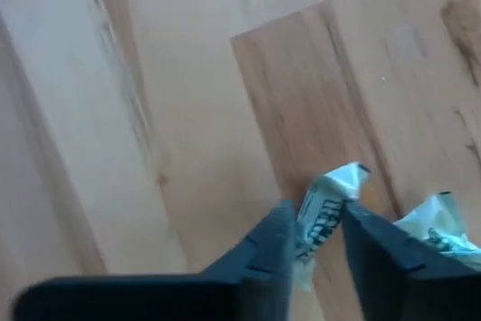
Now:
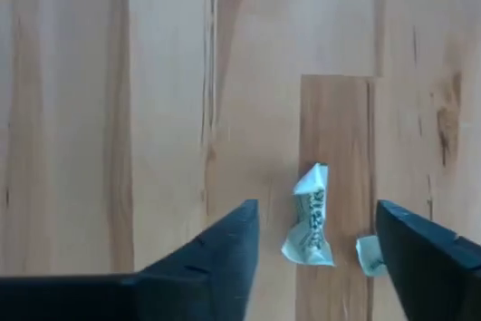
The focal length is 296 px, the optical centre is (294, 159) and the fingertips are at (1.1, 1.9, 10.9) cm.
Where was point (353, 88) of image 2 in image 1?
[303, 26]
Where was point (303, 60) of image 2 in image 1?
[226, 19]
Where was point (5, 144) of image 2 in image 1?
out of view
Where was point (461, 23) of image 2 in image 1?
out of view
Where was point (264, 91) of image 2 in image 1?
[192, 77]
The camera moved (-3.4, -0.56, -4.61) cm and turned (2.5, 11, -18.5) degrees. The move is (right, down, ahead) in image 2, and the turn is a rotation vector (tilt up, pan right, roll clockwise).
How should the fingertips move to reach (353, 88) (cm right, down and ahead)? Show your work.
Match in image 1: (303, 26)
Lens distortion: small
Without the rotation = (303, 26) rotated by (-2.5, -11, 18.5) degrees = (286, 42)
Disparity in x = 286 - 353 = -67 px
Pixels from centre = 286 - 294 = -8 px
Depth = (focal length * move right - pixels from centre * move ahead) / disparity = (296 * (-3.4) - (-8) * (-4.61)) / (-67) = (-1006.4 - 36.88) / (-67) = -1043.28 / (-67) = 15.6 cm
Right of the camera = (x - centre x) * depth / focal length = (353 - 294) * 15.6 / 296 = 3.1 cm
Down from the camera = (y - centre y) * depth / focal length = (88 - 159) * 15.6 / 296 = -3.7 cm
Offset = (right, down, depth) - fingertips = (3.1, -3.7, 15.6) - (1.1, 1.9, 10.9) = (2.0, -5.6, 4.7) cm
Between the fingers? no
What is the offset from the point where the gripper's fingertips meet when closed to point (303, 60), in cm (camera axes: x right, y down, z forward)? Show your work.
Match in image 1: (226, 19)
Lens distortion: small
Without the rotation = (226, 19) rotated by (-2.5, -11, 18.5) degrees = (215, 4)
Disparity in x = 215 - 303 = -88 px
Pixels from centre = 215 - 294 = -79 px
Depth = (focal length * move right - pixels from centre * move ahead) / disparity = (296 * (-3.4) - (-79) * (-4.61)) / (-88) = (-1006.4 - 364.19) / (-88) = -1370.59 / (-88) = 15.6 cm
Right of the camera = (x - centre x) * depth / focal length = (303 - 294) * 15.6 / 296 = 0.5 cm
Down from the camera = (y - centre y) * depth / focal length = (60 - 159) * 15.6 / 296 = -5.2 cm
Offset = (right, down, depth) - fingertips = (0.5, -5.2, 15.6) - (1.1, 1.9, 10.9) = (-0.6, -7.1, 4.7) cm
Between the fingers? no
